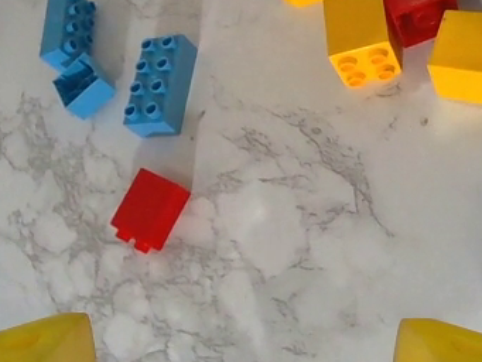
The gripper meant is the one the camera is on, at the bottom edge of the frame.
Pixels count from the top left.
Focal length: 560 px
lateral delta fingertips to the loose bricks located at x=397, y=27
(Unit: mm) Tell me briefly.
Should be 78 mm to the right.
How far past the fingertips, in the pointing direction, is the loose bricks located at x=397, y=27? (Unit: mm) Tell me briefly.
Something like 215 mm.
